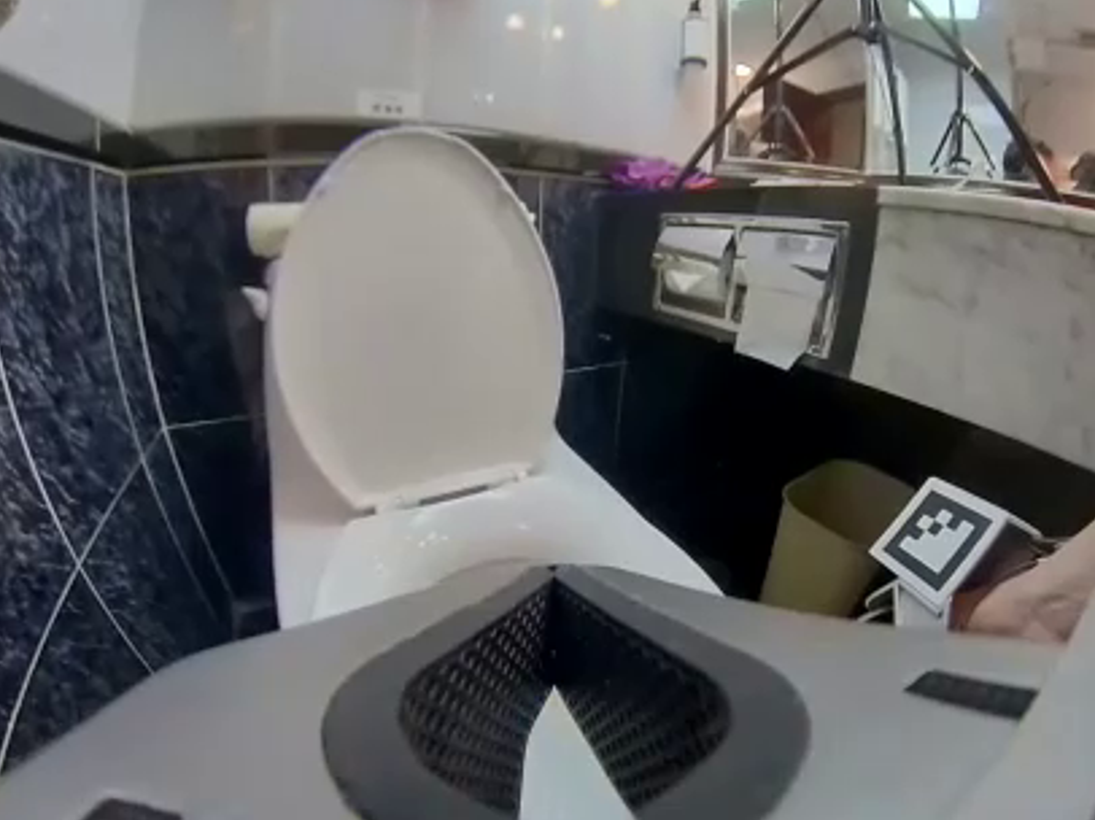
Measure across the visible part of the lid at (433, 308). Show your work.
Actual size ≈ 34.9 cm
Edge pixels: (272, 346), (553, 281)
Size in pixels = √((553 - 272)² + (346 - 281)²) = 288 px
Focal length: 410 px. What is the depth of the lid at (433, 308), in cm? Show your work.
Distance = focal length · actual size / size in pixels = 410 · 34.9 / 288 = 49.7 cm
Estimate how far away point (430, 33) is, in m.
0.557
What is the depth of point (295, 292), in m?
0.399
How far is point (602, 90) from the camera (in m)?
0.727
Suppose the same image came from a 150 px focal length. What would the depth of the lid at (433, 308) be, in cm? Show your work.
Distance = focal length · actual size / size in pixels = 150 · 34.9 / 288 = 18.2 cm
